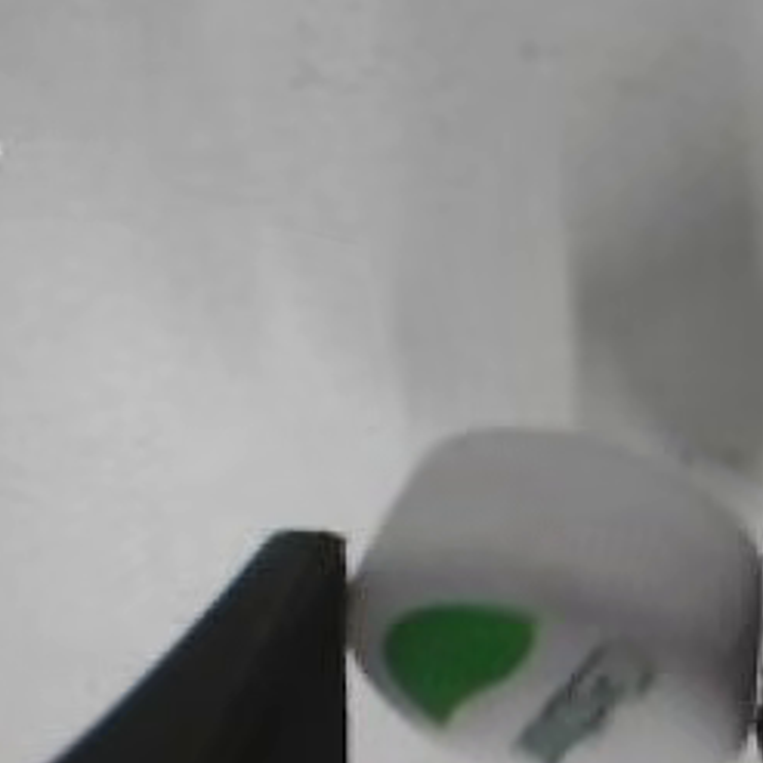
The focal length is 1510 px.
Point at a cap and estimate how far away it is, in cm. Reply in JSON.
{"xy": [560, 640], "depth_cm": 10.6}
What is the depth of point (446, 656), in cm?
10.8
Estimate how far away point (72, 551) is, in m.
0.15
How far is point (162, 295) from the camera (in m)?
0.14
